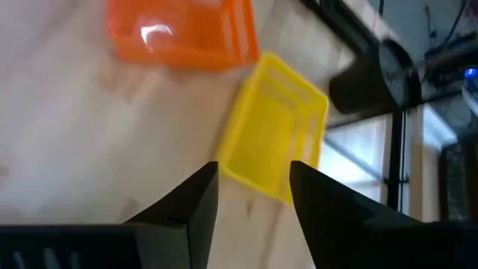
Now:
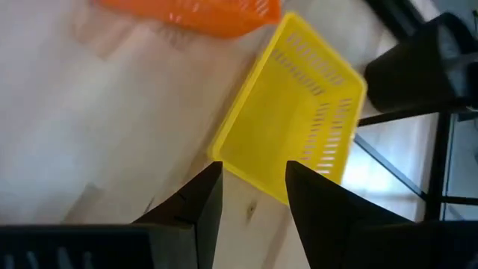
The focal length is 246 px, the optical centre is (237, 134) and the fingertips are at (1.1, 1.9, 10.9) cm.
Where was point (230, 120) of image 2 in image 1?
[233, 138]
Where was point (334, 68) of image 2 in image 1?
[304, 89]
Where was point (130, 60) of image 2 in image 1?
[148, 101]
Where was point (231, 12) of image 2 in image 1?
[220, 59]
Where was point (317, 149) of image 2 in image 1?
[297, 152]
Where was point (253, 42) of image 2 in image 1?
[238, 72]
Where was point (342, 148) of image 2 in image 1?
[315, 149]
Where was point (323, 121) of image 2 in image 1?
[299, 129]
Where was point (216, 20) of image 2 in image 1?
[210, 63]
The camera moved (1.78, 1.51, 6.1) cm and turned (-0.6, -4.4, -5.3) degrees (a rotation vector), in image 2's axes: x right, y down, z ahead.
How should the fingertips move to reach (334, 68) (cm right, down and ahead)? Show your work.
In image 1: (304, 89)
Lens distortion: small
Corrected for the turn = (304, 89) rotated by (0.6, 4.4, 5.3) degrees = (329, 93)
Shift in y = 93 - 68 = 25 px
Pixels from centre = 93 - 134 = -41 px
Depth = (focal length × move down - pixels from centre × move ahead) / shift = (246 × 1.51 - (-41) × 6.1) / 25 = (371.46 - (-250.1)) / 25 = 621.56 / 25 = 24.9 cm
Right of the camera = (x - centre x) × depth / focal length = (334 - 237) × 24.9 / 246 = 9.8 cm
Down from the camera = (y - centre y) × depth / focal length = (68 - 134) × 24.9 / 246 = -6.7 cm
From the fingertips = (right, down, depth) - fingertips = (9.8, -6.7, 24.9) - (1.1, 1.9, 10.9) = (8.7, -8.6, 14.0) cm
If I closed now, would that point be between the fingertips? no
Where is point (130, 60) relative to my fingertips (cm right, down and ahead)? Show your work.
In image 1: (148, 101)
Lens distortion: small
Corrected for the turn = (148, 101) rotated by (0.6, 4.4, 5.3) degrees = (172, 92)
Shift in x = 172 - 130 = 42 px
Pixels from centre = 172 - 237 = -65 px
Depth = (focal length × move right - pixels from centre × move ahead) / shift = (246 × 1.78 - (-65) × 6.1) / 42 = (437.88 - (-396.5)) / 42 = 834.38 / 42 = 19.9 cm
Right of the camera = (x - centre x) × depth / focal length = (130 - 237) × 19.9 / 246 = -8.7 cm
Down from the camera = (y - centre y) × depth / focal length = (60 - 134) × 19.9 / 246 = -6.0 cm
From the fingertips = (right, down, depth) - fingertips = (-8.7, -6.0, 19.9) - (1.1, 1.9, 10.9) = (-9.8, -7.9, 9.0) cm
If I closed now, would that point be between the fingertips? no
